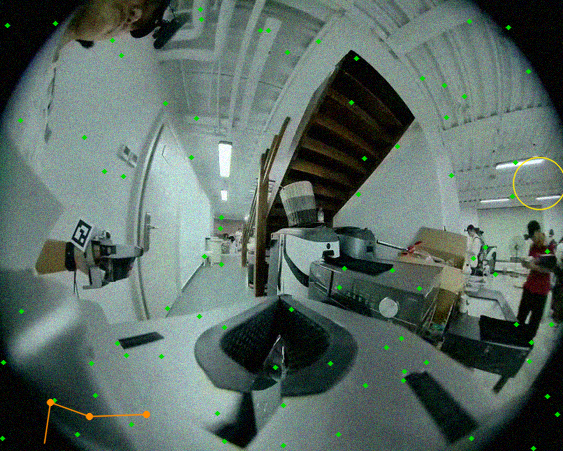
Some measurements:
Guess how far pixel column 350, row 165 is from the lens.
5.1 feet.
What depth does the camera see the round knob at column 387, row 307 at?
1.0 feet.
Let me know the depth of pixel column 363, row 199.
6.1 feet.
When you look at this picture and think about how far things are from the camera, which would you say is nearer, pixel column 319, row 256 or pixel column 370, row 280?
Pixel column 370, row 280.
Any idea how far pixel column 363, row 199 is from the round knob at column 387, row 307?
6.4 feet.
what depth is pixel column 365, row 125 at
3.7 feet.
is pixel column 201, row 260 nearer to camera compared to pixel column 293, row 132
Nope.
